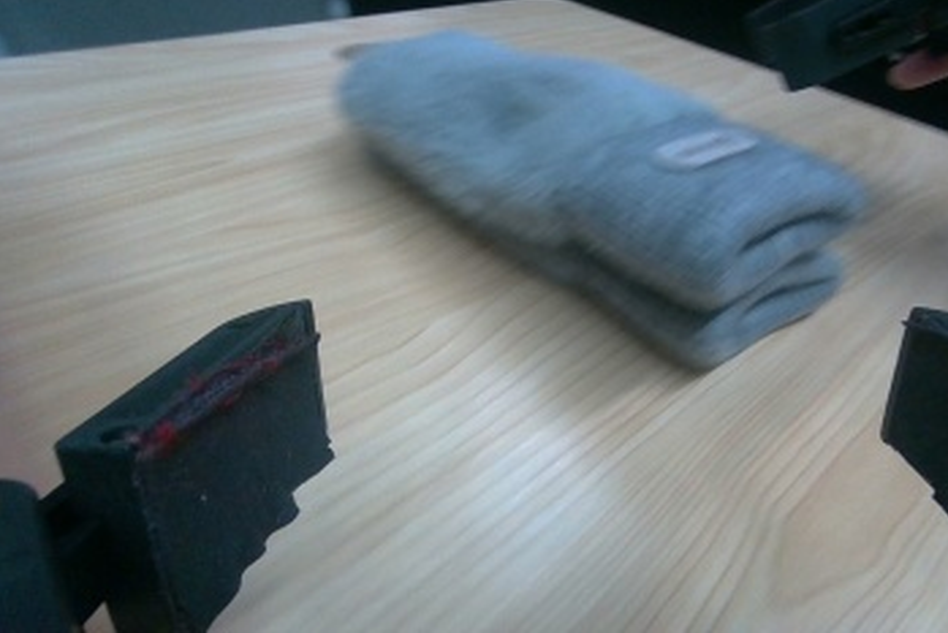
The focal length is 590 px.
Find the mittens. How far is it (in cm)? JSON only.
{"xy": [585, 172], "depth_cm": 19.4}
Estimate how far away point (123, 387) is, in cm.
16.8
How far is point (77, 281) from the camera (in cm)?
20.0
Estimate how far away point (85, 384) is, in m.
0.167
